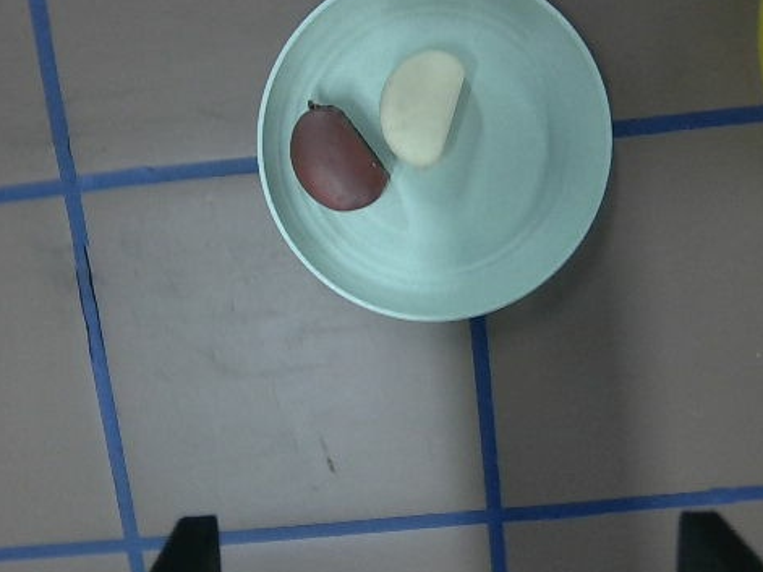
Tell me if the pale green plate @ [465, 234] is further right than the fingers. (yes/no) Yes
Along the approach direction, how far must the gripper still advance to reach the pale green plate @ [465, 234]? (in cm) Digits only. 29.6
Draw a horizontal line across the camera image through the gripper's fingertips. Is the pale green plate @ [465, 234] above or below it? Above
